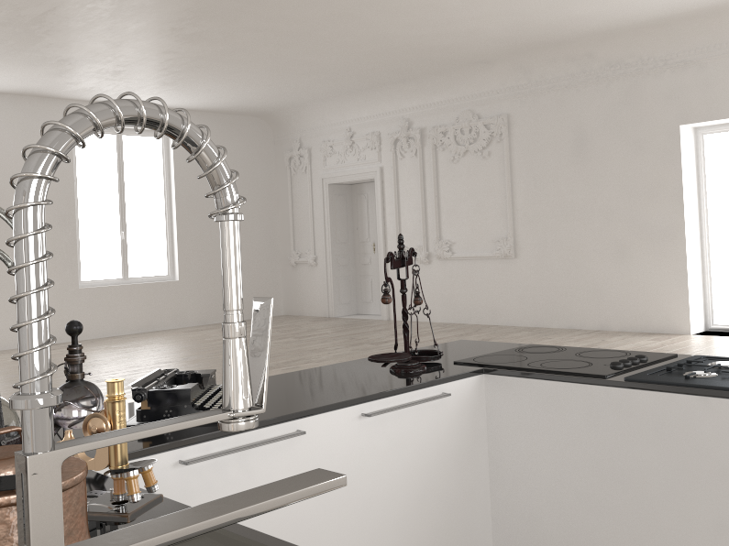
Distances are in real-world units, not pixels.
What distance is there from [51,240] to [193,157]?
12995 millimetres

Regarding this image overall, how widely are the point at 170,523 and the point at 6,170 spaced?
42.2ft

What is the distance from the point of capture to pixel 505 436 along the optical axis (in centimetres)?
279

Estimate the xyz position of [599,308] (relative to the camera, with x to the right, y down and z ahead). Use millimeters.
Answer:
(3150, 472, 10814)

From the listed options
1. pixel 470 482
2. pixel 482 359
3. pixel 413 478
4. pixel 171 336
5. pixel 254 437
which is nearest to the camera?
pixel 254 437

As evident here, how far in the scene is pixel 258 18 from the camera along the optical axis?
8703 mm

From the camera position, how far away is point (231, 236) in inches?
25.1

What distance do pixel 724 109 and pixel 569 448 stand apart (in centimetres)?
810

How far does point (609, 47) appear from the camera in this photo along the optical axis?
10.3m

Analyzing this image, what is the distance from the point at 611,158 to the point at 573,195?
742mm

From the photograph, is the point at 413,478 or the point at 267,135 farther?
the point at 267,135

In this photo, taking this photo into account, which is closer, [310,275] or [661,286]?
[661,286]

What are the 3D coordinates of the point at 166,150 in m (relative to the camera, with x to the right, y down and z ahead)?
(-3.47, -2.15, 14.23)

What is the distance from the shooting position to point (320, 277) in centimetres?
1495

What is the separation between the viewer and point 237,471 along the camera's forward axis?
2.13 metres

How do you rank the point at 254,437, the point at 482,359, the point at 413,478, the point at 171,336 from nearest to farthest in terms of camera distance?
the point at 254,437, the point at 413,478, the point at 482,359, the point at 171,336

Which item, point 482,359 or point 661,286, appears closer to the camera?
point 482,359

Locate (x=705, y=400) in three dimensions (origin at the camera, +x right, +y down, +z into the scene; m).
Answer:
(0.96, 0.36, 2.27)

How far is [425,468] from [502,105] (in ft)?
32.1

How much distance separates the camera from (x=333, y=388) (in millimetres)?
2597

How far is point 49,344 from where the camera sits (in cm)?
53

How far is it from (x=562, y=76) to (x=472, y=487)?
360 inches

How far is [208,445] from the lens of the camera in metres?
2.07
